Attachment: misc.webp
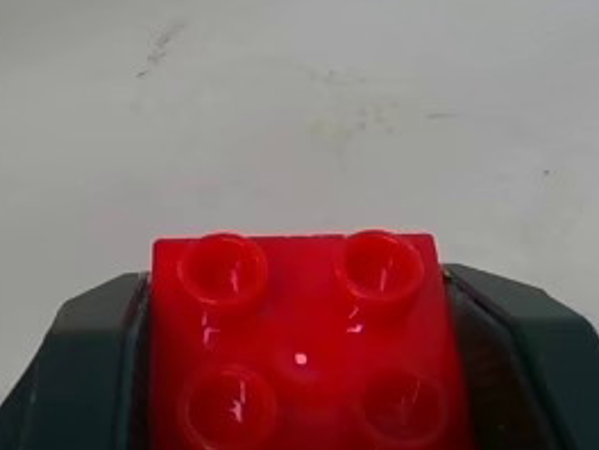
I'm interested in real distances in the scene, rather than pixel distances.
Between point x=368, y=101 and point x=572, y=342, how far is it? 9.0 cm.
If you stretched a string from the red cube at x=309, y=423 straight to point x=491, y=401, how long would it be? 1.6 cm.
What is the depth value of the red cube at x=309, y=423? 8.0 cm.
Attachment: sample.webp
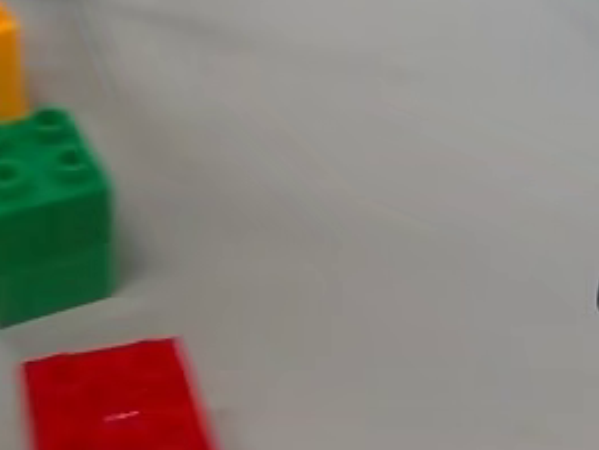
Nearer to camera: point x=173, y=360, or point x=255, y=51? Point x=173, y=360.
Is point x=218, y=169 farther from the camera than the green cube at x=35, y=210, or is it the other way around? Point x=218, y=169.
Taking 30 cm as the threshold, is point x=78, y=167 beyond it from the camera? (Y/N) N.
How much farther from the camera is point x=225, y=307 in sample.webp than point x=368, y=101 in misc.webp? 6.2 cm.
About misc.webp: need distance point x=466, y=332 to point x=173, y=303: 2.8 cm.
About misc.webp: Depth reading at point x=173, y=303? 8.7 cm.
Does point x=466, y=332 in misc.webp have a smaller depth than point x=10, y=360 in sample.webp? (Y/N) Y.
